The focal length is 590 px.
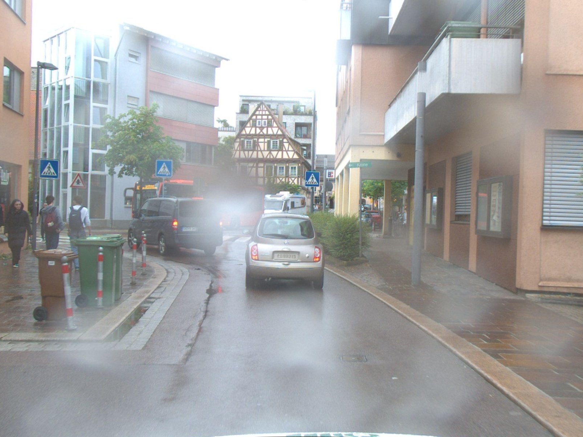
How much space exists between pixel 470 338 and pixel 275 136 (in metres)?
63.8

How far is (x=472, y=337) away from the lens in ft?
24.0

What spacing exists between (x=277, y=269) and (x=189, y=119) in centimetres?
3488

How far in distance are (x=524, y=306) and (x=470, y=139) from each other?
6.29 m

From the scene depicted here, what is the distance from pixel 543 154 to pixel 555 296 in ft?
8.05

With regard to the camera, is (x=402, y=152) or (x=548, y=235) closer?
(x=548, y=235)

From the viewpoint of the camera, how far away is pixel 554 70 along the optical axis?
10900 millimetres

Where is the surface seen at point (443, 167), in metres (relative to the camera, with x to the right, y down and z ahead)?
(4.70, -1.52, 18.14)

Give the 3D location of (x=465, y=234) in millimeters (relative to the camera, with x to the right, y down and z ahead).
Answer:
(4584, 394, 15450)

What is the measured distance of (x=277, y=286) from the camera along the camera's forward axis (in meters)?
11.7

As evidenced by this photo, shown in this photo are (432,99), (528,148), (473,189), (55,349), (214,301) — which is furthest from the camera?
(473,189)

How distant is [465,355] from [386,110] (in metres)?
14.6

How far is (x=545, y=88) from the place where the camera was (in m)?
10.9

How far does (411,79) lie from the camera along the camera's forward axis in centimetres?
1599

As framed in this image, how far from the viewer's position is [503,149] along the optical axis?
12.5m

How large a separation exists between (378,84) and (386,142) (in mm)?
1939

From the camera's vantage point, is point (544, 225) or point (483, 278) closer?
point (544, 225)

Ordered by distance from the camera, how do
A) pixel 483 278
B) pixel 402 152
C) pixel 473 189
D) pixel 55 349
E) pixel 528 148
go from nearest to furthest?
pixel 55 349 → pixel 528 148 → pixel 483 278 → pixel 473 189 → pixel 402 152

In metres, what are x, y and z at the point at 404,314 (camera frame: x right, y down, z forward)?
(1.78, 1.44, 9.27)

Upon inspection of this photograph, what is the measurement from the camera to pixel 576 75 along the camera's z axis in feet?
35.6

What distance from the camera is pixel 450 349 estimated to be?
682 centimetres

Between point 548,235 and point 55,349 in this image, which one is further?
point 548,235

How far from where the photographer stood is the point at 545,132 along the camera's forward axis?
10.9 meters
